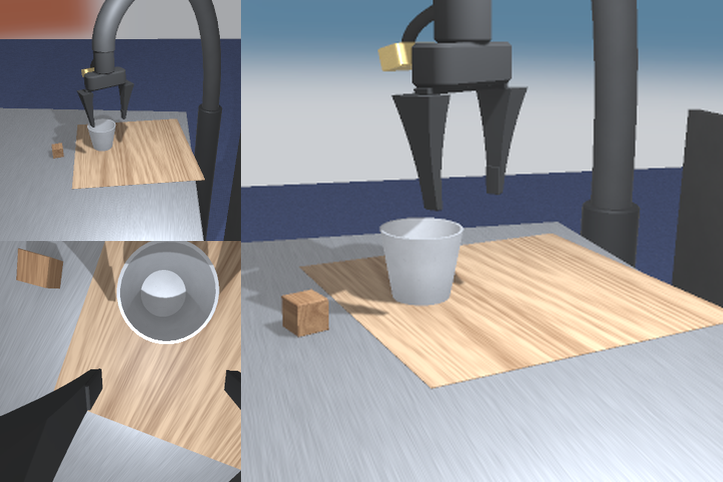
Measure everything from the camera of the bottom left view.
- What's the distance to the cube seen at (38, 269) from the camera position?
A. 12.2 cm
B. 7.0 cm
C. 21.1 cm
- C
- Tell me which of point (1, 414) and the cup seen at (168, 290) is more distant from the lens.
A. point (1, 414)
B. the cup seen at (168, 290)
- A
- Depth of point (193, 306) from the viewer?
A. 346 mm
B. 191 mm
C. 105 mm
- B
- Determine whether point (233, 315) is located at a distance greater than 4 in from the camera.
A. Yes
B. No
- A
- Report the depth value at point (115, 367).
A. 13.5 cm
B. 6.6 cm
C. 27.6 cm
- C
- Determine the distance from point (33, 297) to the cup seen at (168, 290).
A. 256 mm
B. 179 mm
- B
